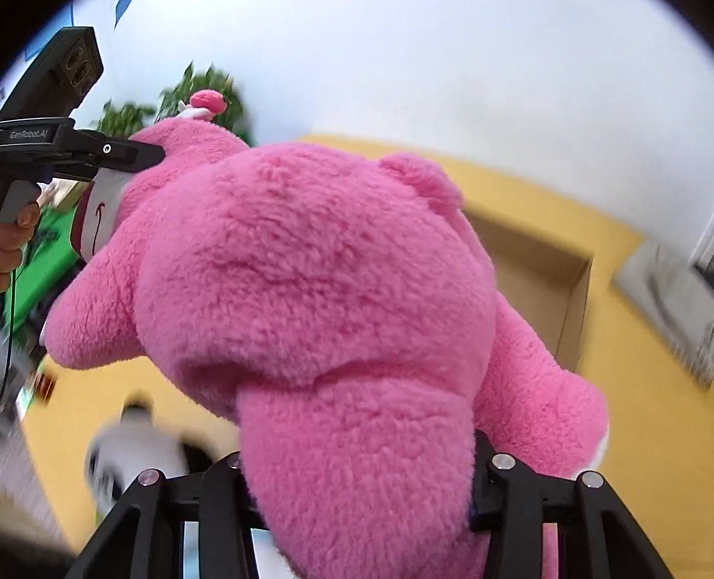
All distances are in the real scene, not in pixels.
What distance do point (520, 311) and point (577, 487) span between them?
40.0 centimetres

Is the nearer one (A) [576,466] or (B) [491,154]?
(A) [576,466]

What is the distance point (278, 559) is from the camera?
0.166m

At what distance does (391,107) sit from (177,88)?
0.914 m

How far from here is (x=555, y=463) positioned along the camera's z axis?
0.088 meters

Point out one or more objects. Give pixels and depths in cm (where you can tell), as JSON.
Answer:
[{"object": "box", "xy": [547, 280], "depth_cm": 45.1}, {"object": "blurred black-and-white plush", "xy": [133, 448]}]

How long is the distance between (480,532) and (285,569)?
19.7cm

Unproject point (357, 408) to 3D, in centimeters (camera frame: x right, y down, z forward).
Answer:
(0.0, 2.6, 6.6)

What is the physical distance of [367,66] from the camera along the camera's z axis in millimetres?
767

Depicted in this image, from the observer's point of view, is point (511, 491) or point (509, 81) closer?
point (511, 491)

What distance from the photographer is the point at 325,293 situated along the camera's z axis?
72 mm

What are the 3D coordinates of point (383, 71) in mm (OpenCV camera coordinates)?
(68, -645, 758)

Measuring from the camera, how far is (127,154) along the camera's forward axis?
12.3cm

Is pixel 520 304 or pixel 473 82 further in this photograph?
pixel 473 82

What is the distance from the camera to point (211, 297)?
2.76 inches

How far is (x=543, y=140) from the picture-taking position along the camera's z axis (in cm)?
65.0

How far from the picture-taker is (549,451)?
92 millimetres

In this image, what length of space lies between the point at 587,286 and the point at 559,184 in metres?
0.515
